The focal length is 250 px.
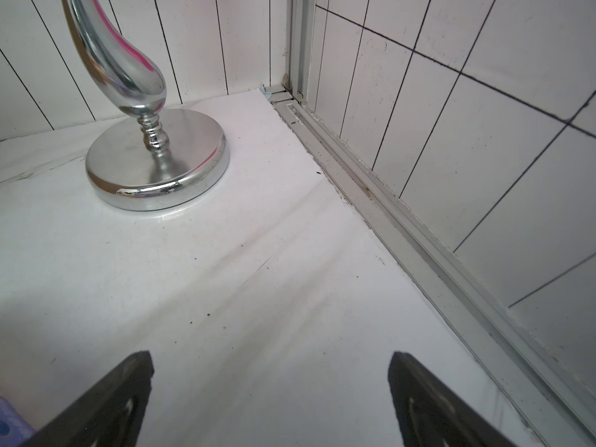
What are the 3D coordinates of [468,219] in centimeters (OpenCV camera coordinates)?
(16.3, -0.3, 26.1)

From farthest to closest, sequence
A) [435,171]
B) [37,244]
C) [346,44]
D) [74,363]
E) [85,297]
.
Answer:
[346,44], [435,171], [37,244], [85,297], [74,363]

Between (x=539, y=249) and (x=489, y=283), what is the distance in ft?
0.154

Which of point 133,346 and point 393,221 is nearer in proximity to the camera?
point 133,346

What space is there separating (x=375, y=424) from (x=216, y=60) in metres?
0.447

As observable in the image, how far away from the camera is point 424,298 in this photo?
0.199m

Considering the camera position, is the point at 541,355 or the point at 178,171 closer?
the point at 541,355

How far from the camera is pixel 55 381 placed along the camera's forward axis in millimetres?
136

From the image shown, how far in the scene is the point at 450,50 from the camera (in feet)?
0.787

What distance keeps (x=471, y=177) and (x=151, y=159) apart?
1.021 ft

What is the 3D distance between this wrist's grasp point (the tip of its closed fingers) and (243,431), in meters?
0.070

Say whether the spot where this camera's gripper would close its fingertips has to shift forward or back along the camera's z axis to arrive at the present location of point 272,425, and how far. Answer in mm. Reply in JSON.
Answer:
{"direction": "forward", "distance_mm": 42}

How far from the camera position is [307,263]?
8.13 inches

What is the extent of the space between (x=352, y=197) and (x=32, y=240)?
0.978ft

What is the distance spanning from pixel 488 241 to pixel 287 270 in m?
0.190

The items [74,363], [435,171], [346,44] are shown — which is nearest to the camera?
[74,363]

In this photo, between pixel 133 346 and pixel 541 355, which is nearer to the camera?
pixel 133 346

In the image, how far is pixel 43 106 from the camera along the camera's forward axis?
0.995 feet

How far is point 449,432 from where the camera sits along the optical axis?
0.070 m

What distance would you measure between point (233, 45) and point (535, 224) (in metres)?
0.417

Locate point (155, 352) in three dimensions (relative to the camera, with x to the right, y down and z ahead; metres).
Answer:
(-0.092, 0.078, 0.153)

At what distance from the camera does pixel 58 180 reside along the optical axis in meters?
0.244

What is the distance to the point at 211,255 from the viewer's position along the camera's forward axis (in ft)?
0.663

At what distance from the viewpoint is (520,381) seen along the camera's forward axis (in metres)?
0.171

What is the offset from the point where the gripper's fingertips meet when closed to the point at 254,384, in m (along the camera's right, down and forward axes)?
(-0.017, 0.039, 0.053)

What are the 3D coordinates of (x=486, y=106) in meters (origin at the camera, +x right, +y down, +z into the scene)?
(0.156, -0.092, 0.227)

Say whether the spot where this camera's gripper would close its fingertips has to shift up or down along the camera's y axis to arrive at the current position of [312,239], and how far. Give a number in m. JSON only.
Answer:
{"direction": "up", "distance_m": 0.037}
